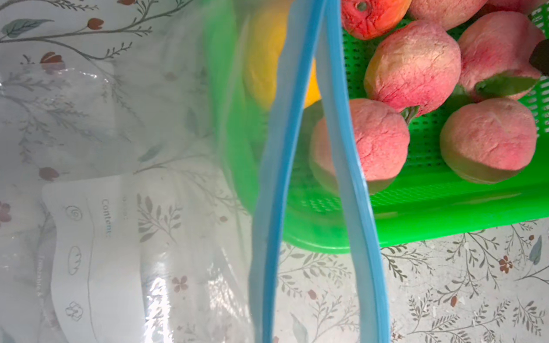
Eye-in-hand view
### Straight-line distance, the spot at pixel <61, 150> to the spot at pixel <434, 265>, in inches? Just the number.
13.5

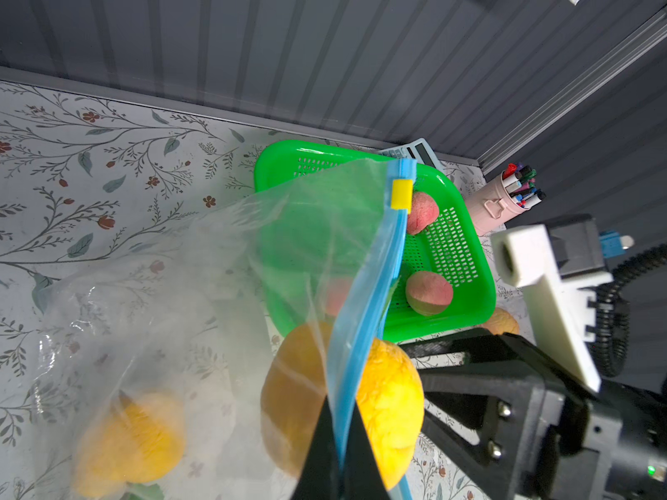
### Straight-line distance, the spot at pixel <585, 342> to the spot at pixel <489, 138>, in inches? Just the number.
28.8

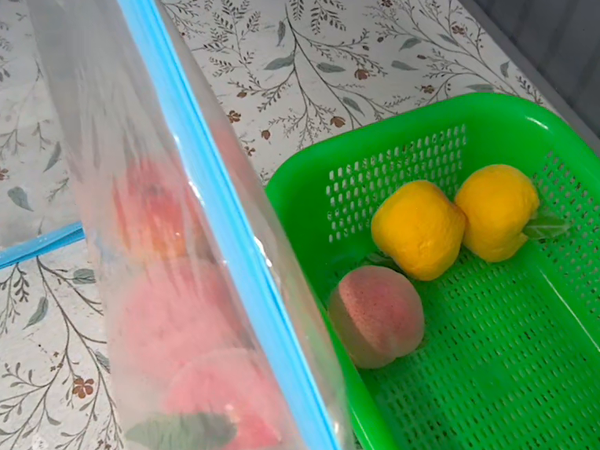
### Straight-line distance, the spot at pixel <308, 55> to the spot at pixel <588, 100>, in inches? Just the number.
12.4

